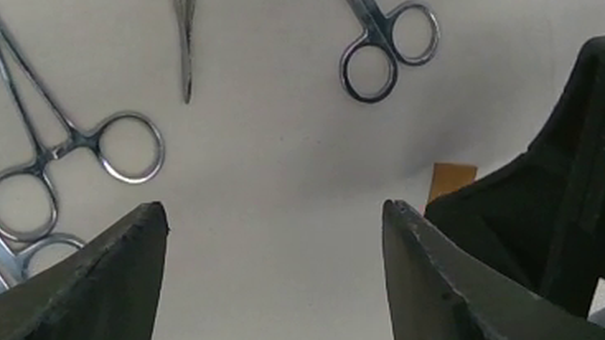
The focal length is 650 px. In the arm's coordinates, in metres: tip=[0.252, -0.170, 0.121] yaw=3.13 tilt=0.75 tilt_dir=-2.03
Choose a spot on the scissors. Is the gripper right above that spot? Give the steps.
Scissors: at (378, 25)
Where the gripper would land: (179, 120)
Gap right in the image ≈ 0.086 m
Gap up in the image ≈ 0.035 m
Image right, in the arm's axes = (cos(yaw), sin(yaw)) = (cos(3.13), sin(3.13)) = (-1.000, 0.012)
Image up, in the arm's axes = (-sin(yaw), cos(yaw)) = (-0.012, -1.000)
Move = gap right * image right + gap up * image up = 0.086 * (-1.000, 0.012) + 0.035 * (-0.012, -1.000) = (-0.086, -0.034) m
Target = tip + move = (0.252, -0.170) + (-0.086, -0.034) = (0.166, -0.204) m
Length of the move = sqrt((-0.086)^2 + (-0.034)^2) = 0.092 m
Lined up (within 0.02 m)? 0.092 >= 0.02, so no
